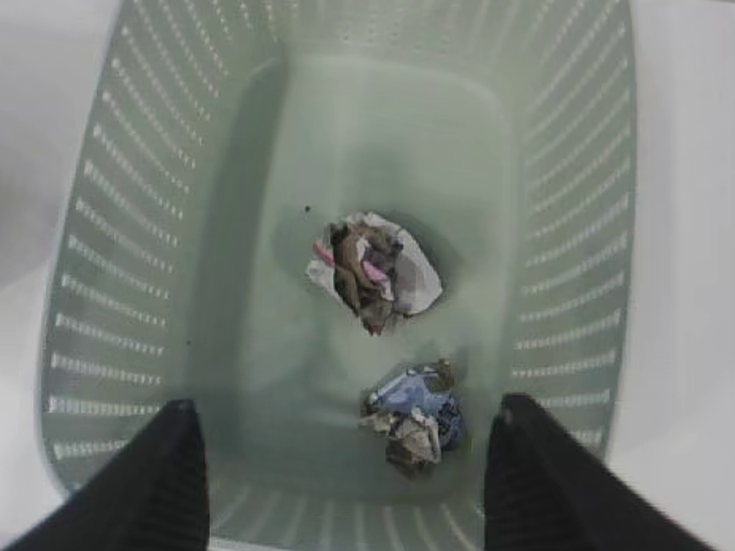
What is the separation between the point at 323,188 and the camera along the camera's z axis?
31.0 cm

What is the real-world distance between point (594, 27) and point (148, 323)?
0.18 meters

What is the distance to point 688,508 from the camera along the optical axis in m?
0.29

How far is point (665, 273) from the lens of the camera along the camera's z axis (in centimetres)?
30.9

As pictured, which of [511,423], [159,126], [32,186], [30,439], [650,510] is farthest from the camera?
[32,186]

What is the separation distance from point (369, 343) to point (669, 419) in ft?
0.38

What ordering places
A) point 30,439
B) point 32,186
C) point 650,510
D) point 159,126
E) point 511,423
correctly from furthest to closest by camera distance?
point 32,186
point 30,439
point 159,126
point 511,423
point 650,510

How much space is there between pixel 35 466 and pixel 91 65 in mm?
162

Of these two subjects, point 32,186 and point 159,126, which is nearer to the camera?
point 159,126

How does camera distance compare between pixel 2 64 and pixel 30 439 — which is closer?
pixel 30 439

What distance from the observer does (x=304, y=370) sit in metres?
0.29

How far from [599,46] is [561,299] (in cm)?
8.2

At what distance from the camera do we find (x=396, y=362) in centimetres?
29.3

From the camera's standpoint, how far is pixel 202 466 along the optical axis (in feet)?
0.37

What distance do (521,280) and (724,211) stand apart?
9.1 cm

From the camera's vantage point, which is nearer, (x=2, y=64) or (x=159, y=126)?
(x=159, y=126)

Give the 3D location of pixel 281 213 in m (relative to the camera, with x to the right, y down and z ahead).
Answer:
(-0.034, -0.025, 0.307)

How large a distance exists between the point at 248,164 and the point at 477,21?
10.4cm

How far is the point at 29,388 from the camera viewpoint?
0.29 m

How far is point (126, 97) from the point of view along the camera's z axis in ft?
0.79

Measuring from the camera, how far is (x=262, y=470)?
0.28 m

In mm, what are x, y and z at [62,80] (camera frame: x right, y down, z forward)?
(-127, -81, 322)

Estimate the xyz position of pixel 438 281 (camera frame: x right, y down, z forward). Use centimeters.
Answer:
(2.6, 0.2, 28.8)
